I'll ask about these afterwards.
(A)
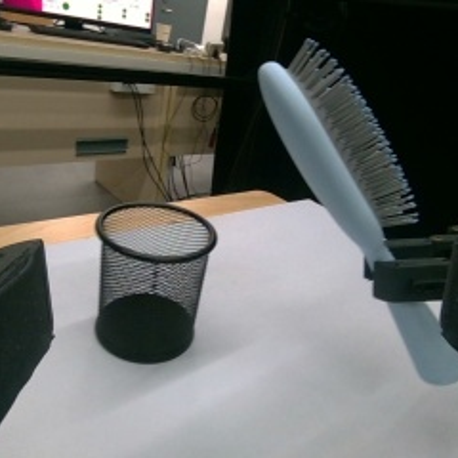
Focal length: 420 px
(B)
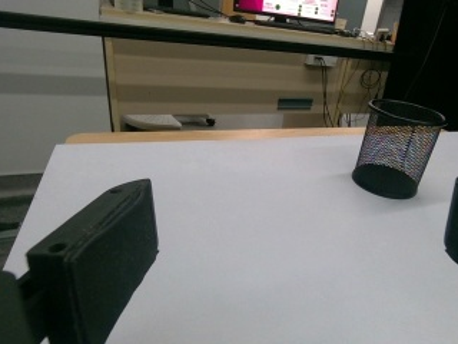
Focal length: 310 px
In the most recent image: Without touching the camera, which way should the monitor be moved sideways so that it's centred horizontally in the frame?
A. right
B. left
B

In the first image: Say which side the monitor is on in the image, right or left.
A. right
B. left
B

